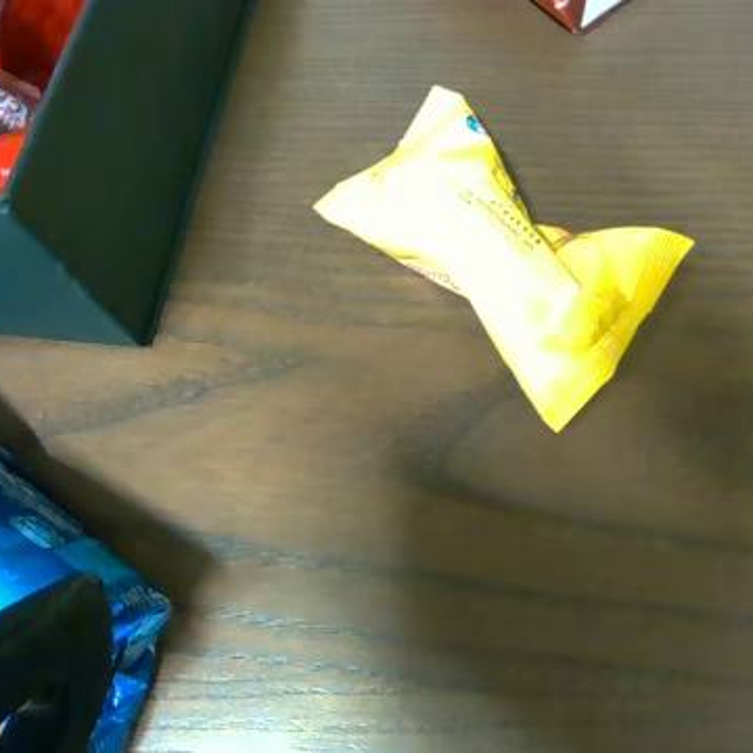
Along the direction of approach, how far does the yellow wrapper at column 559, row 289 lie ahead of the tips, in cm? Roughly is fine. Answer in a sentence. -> The along-axis distance from the fingertips to the yellow wrapper at column 559, row 289 works out to 11 centimetres.
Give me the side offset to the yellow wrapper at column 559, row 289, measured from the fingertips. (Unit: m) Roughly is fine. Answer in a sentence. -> Centering the tool tip on the yellow wrapper at column 559, row 289 calls for a sideways translation of 0.03 metres to the right.
